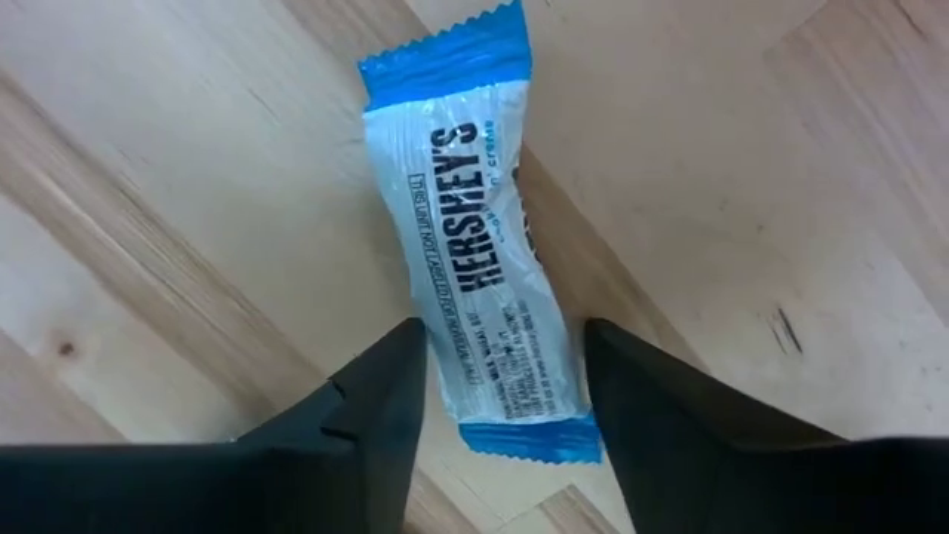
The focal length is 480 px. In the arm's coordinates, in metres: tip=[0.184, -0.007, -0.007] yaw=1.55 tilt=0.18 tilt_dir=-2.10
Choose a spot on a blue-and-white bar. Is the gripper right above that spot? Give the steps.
Blue-and-white bar: pixel (478, 244)
Going straight down, the gripper lands at: (519, 345)
Offset right in the image: about -0.008 m
Offset up in the image: about 0.027 m
Image right, in the arm's axes = (cos(yaw), sin(yaw)) = (cos(1.55), sin(1.55)) = (0.021, 1.000)
Image up, in the arm's axes = (-sin(yaw), cos(yaw)) = (-1.000, 0.021)
Move = offset right * image right + offset up * image up = -0.008 * (0.021, 1.000) + 0.027 * (-1.000, 0.021) = (-0.027, -0.007) m
Target = tip + move = (0.184, -0.007) + (-0.027, -0.007) = (0.157, -0.014) m
Distance to move = sqrt((-0.027)^2 + (-0.007)^2) = 0.028 m
Lined up (within 0.02 m)? 0.028 >= 0.02, so no
